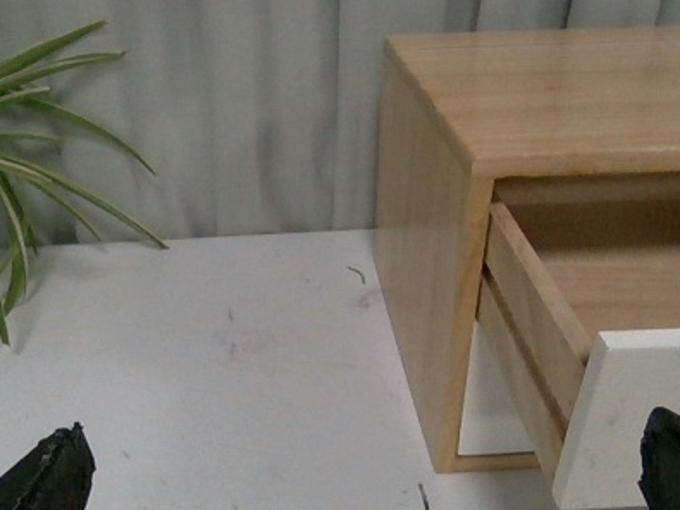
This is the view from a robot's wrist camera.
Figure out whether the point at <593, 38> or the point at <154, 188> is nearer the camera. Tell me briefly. It looks like the point at <593, 38> is nearer.
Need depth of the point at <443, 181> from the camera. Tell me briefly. It's roughly 38.7 centimeters from the lens.
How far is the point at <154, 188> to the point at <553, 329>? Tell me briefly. 49.1 centimeters or so.
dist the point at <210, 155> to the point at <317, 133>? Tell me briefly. Straight line: 10.5 centimeters.
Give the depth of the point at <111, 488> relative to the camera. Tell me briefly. Close to 42.6 centimeters.
